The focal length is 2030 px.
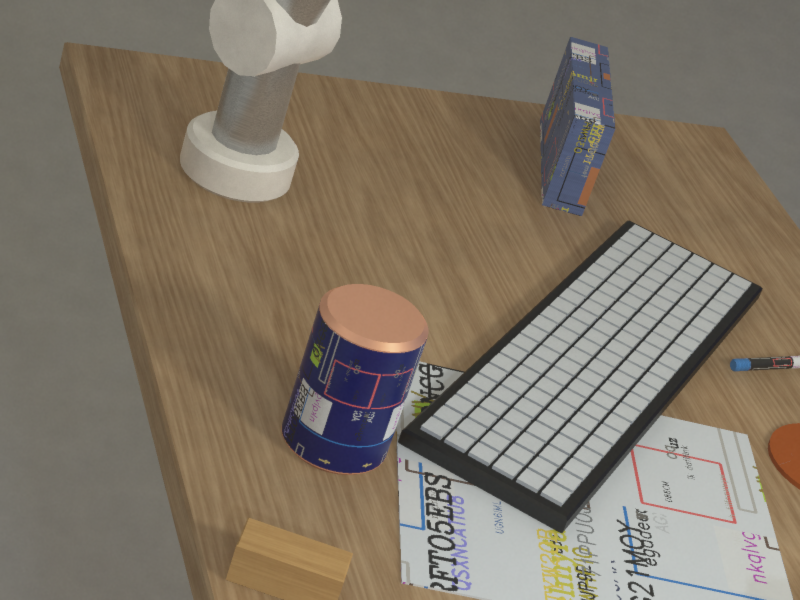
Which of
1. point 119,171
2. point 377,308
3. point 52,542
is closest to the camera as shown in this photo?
point 377,308

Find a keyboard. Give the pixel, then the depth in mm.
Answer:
(583, 375), 1509 mm

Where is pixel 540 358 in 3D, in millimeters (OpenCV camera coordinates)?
(105, 44, 1514)

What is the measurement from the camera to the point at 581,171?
173.7cm

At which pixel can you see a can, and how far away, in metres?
(354, 379), 1.310 metres

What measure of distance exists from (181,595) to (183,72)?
710 millimetres

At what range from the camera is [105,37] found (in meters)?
3.321

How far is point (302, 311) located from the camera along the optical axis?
4.953ft

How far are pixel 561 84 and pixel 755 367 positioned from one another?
35.2cm

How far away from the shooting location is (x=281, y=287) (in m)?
1.529

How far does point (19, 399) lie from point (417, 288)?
3.301 feet

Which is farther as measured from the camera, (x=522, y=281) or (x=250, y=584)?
(x=522, y=281)

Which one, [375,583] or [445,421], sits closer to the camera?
[375,583]

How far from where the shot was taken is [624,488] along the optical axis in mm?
1432

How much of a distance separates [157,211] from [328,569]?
440mm

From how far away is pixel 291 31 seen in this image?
1.544m

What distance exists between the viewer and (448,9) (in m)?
3.809

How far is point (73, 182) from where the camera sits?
114.76 inches

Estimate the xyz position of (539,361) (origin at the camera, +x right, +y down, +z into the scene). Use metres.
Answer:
(0.104, 0.046, 1.508)
